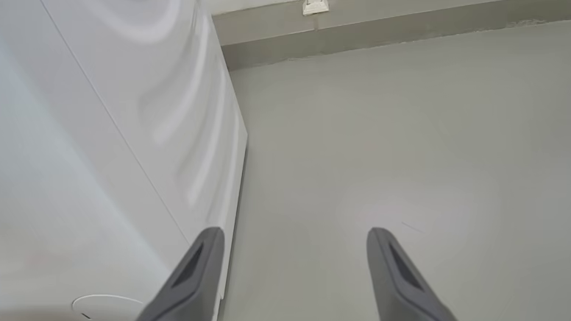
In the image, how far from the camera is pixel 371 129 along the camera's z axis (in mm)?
791

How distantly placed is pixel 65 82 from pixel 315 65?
0.855 meters

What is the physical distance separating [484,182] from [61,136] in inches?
24.45

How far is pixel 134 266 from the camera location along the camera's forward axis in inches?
14.36

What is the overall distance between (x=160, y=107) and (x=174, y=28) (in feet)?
0.449

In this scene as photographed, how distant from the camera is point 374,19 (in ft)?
3.389

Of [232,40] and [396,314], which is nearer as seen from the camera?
[396,314]

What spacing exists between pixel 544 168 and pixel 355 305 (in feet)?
1.373

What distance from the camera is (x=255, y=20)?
46.46 inches

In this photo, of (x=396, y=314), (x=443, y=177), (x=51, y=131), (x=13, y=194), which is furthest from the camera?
(x=443, y=177)

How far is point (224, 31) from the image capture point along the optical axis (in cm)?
116.3

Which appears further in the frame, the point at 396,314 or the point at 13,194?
the point at 13,194

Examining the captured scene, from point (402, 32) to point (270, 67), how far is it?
0.378 m

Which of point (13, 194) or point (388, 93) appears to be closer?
point (13, 194)

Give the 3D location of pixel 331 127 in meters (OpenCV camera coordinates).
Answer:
(0.101, -0.071, 0.819)

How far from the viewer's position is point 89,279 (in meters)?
0.384

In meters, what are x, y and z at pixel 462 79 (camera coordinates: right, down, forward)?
(0.409, -0.185, 0.867)

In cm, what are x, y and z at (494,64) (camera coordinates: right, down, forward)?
(49.8, -22.8, 89.5)

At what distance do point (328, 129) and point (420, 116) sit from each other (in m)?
0.197

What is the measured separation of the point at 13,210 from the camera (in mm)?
308

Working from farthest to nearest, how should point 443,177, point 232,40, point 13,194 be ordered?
1. point 232,40
2. point 443,177
3. point 13,194

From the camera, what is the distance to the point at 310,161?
0.744 metres

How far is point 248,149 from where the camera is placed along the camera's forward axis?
0.812m
